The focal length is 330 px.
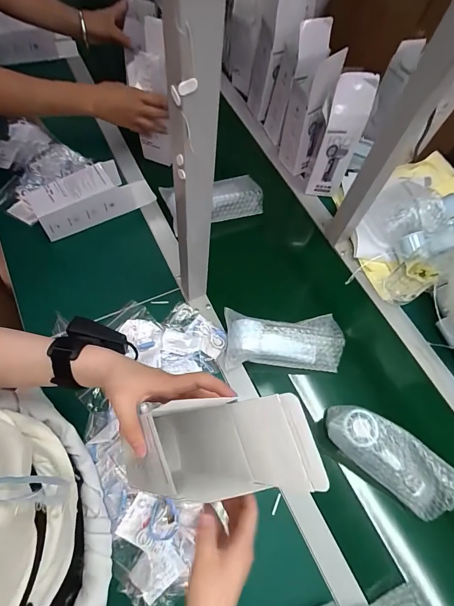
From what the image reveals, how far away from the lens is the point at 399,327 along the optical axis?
677mm

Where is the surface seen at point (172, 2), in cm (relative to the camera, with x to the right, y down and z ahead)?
(-4.3, -22.6, 26.8)

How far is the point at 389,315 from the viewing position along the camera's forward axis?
27.04 inches

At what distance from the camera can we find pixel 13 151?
0.767 m

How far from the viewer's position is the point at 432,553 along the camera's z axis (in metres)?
0.598

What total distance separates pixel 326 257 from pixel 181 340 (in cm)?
52.7

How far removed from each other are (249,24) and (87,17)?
37.9cm

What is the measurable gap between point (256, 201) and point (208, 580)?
65.3 centimetres

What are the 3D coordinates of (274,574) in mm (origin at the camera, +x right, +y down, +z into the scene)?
(69, 407, 454)

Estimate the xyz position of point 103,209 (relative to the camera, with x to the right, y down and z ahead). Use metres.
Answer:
(-0.261, -0.191, 0.689)

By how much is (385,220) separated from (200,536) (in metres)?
0.674

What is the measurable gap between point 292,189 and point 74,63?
708 millimetres

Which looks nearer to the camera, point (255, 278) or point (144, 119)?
point (144, 119)

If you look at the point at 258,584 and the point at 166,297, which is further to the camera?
the point at 166,297

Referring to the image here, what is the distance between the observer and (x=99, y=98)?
0.627m

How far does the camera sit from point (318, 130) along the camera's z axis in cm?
73.2

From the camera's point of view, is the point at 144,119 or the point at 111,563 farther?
the point at 144,119

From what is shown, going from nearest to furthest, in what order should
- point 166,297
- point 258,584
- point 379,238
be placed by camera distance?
point 258,584 < point 166,297 < point 379,238

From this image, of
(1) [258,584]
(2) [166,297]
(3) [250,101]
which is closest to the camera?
(1) [258,584]

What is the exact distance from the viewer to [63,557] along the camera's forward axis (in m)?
0.331

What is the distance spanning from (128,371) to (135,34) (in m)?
0.798

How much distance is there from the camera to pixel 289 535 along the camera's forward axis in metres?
0.480

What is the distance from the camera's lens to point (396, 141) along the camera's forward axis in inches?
20.17
